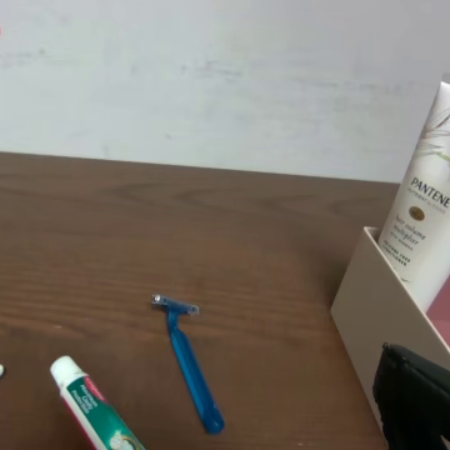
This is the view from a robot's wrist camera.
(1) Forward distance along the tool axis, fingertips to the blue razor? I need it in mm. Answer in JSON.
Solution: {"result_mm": 213}
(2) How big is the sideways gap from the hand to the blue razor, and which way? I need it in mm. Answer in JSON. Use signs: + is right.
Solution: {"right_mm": 3}
